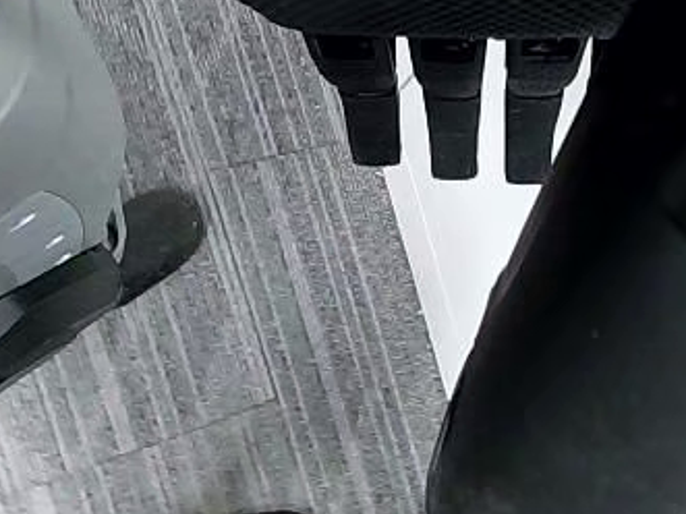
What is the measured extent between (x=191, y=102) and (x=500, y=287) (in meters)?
0.59

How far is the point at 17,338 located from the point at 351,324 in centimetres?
39.8

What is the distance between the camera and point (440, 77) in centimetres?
13.4

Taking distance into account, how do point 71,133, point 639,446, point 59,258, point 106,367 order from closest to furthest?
point 639,446, point 71,133, point 59,258, point 106,367

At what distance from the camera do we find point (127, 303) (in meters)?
0.61

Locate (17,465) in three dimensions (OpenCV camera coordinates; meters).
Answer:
(-0.267, 0.175, 0.611)

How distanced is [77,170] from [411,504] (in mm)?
536

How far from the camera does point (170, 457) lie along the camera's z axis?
2.026 feet

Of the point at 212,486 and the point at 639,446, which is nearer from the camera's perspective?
the point at 639,446

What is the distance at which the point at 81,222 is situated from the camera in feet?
0.75

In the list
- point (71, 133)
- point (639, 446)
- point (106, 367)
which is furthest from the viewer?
point (106, 367)

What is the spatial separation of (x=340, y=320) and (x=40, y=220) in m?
0.44

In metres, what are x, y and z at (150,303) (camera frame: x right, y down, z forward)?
(-0.168, 0.040, 0.617)

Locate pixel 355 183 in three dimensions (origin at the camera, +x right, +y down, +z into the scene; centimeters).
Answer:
(1.4, -7.4, 62.7)

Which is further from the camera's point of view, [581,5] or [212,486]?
[212,486]

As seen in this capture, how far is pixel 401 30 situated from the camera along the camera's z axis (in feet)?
0.28

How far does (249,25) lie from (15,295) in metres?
0.44

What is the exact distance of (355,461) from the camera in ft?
2.07

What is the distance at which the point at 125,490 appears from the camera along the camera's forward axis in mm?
616

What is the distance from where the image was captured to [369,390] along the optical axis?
0.63 metres

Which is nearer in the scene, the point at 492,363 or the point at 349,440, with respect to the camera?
the point at 492,363

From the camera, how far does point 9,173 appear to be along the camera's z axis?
167 millimetres

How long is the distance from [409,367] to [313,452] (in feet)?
0.39
